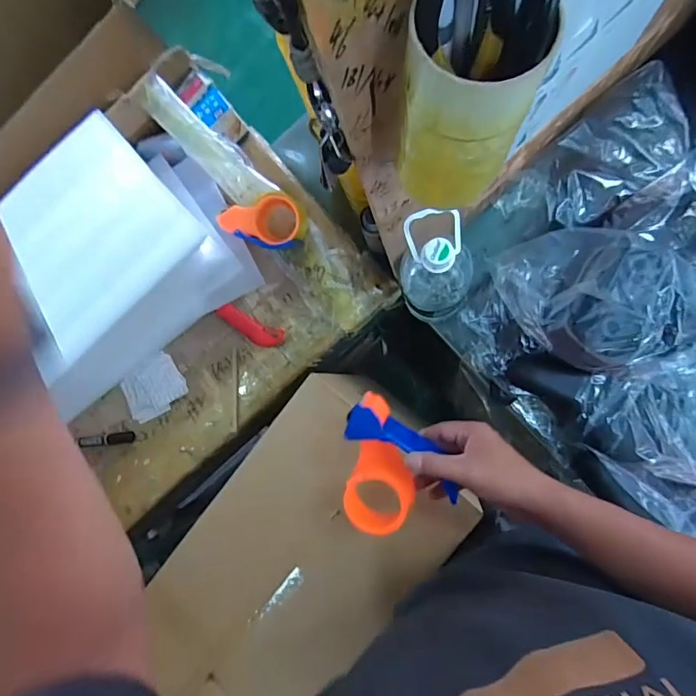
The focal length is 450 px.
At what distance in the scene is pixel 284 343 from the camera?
78.3cm

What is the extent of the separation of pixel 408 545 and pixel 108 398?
0.603m

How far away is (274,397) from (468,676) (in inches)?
21.98

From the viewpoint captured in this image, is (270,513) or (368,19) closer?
(368,19)

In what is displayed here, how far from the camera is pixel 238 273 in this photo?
2.595ft

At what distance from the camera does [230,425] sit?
2.574 feet

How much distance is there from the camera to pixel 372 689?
320 millimetres

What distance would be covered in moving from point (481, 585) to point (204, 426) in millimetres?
555

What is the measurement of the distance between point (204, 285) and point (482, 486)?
563 millimetres

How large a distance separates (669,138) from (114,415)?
1040 mm

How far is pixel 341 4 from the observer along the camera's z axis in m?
0.222

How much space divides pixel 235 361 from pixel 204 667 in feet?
1.526

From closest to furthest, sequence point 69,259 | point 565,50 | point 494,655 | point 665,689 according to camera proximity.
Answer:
1. point 665,689
2. point 494,655
3. point 565,50
4. point 69,259

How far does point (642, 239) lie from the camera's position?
2.239 feet

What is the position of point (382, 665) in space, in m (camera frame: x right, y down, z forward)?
(0.027, 0.245, 0.344)

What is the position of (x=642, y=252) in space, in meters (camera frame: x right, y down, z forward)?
(0.381, -0.123, 0.576)

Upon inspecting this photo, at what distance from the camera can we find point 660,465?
2.230ft

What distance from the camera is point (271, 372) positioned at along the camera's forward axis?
787mm

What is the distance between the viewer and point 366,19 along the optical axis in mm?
241

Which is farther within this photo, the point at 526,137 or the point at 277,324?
the point at 277,324

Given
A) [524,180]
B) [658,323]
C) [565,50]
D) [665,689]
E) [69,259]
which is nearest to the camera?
[665,689]

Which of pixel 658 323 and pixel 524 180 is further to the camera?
pixel 524 180

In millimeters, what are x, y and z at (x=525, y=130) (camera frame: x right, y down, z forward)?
(242, -297, 606)
